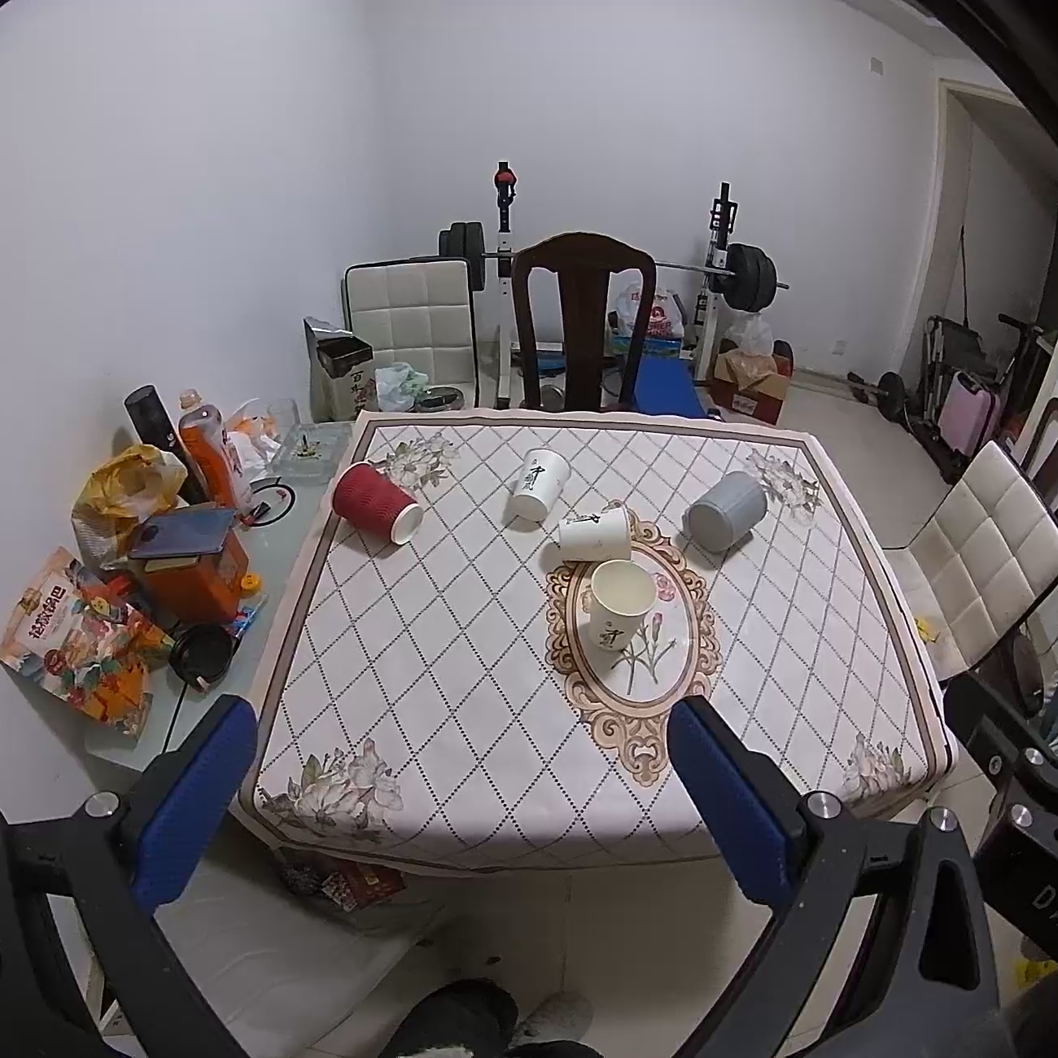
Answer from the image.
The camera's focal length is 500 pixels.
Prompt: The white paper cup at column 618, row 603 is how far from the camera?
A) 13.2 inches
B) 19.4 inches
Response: B)

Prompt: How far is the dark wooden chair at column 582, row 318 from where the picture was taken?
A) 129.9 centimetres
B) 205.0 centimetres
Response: A)

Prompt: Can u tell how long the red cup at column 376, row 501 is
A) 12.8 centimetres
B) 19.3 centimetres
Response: A)

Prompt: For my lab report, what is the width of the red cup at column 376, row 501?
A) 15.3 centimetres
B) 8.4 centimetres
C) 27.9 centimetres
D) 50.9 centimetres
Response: B)

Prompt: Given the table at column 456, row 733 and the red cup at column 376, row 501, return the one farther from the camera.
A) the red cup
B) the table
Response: A)

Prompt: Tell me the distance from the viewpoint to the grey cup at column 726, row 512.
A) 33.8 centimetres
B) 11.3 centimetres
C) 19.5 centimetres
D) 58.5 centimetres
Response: D)

